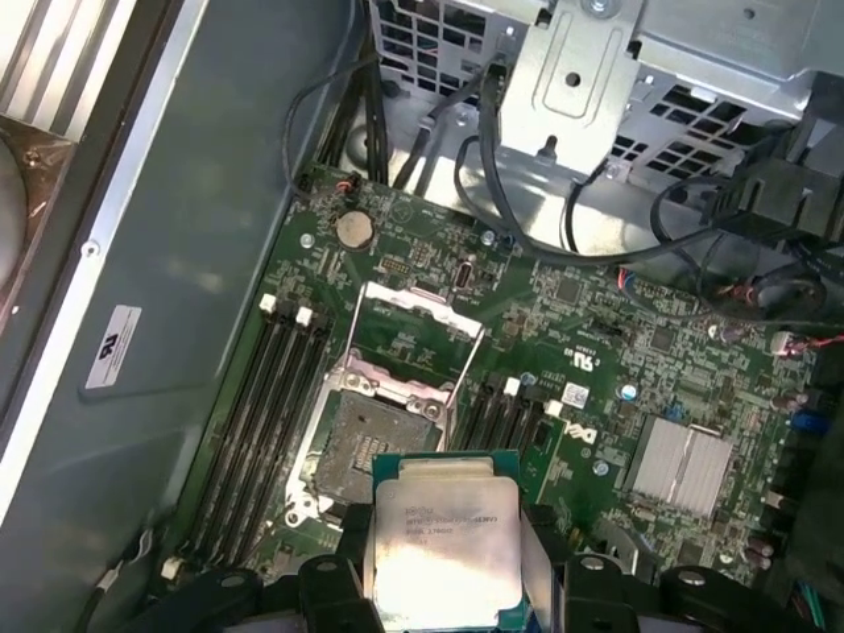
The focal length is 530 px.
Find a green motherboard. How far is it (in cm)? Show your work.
Location: (596, 379)
Edges: (234, 355), (752, 528)
Apparent size = sqrt((752 - 234)^2 + (528 - 355)^2) = 546 px
Actual size ≈ 29.9 cm
Distance = focal length * actual size / apparent size = 530 * 29.9 / 546 = 29.0 cm
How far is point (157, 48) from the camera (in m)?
0.145
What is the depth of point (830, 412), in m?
0.276
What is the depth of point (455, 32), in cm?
24.0
